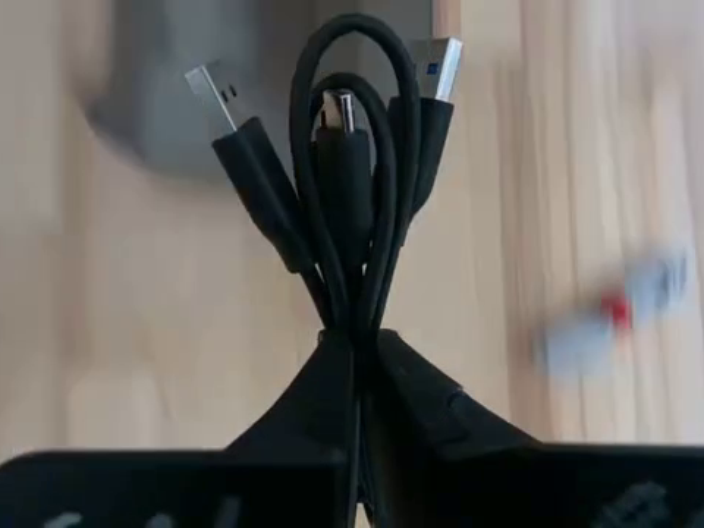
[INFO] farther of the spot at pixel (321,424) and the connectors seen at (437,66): connectors seen at (437,66)
